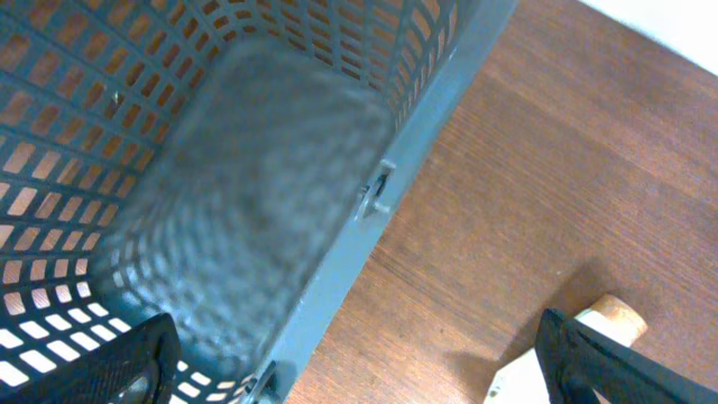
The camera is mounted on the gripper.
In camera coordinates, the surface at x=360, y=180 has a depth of 0.410 metres.
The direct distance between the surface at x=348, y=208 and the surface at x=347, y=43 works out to 0.170 metres.
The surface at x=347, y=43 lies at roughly 0.348 metres from the camera.
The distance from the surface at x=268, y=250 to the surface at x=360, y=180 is 0.130 metres.
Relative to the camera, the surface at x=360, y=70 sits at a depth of 0.384 metres.
